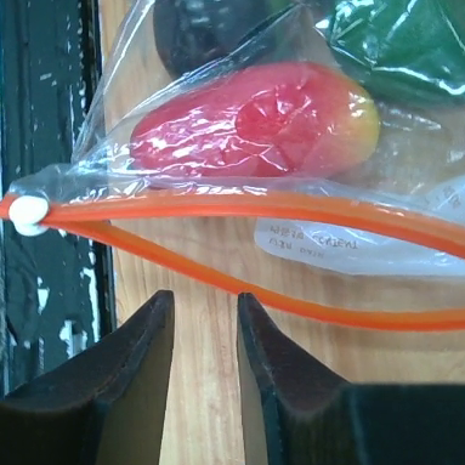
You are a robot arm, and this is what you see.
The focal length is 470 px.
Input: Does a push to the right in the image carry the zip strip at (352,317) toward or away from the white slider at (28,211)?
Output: away from
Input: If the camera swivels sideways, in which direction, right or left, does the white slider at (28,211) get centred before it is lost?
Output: left
